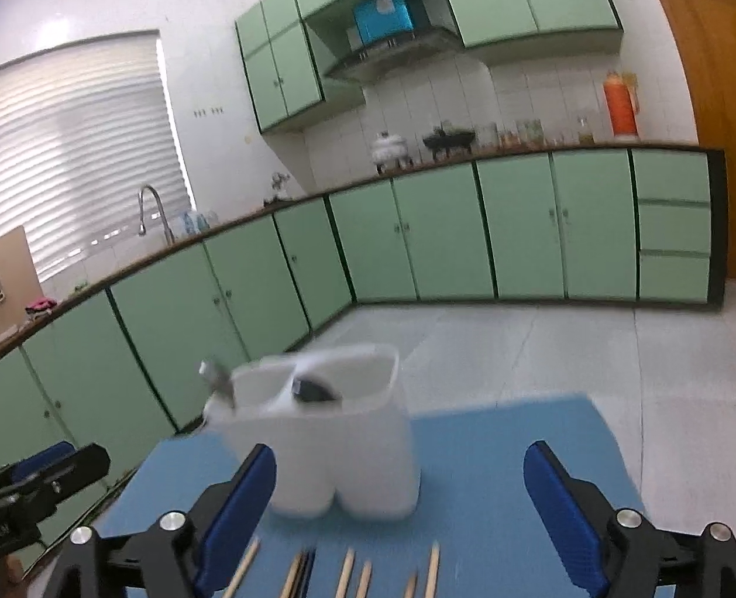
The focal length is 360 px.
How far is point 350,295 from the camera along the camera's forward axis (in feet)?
7.664

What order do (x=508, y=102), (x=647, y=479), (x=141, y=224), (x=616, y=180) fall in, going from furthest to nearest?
(x=508, y=102) > (x=141, y=224) > (x=616, y=180) > (x=647, y=479)

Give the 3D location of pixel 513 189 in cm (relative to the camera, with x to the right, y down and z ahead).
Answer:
(65.5, -52.3, 151.8)

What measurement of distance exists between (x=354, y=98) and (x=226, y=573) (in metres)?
2.584

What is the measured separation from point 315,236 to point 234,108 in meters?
1.202

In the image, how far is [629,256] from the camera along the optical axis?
1.297 m

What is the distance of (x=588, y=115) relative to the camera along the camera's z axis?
1.558 m

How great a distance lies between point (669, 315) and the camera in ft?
4.012

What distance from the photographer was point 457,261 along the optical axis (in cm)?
184.0

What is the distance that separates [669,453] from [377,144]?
207.2 centimetres

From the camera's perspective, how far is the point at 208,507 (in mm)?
73

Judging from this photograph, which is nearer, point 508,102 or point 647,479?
point 647,479

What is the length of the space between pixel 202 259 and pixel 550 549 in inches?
63.27

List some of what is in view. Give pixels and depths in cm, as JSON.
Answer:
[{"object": "blue mat", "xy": [517, 436], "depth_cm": 30.0}, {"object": "white two-compartment holder", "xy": [352, 446], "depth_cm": 22.0}, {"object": "dark-handled utensil", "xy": [218, 382], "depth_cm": 26.7}]

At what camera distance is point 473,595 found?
0.168 meters

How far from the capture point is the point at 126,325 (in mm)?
1205

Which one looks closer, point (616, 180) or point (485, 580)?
point (485, 580)

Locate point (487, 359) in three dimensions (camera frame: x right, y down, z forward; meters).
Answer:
(0.476, 0.236, 1.363)
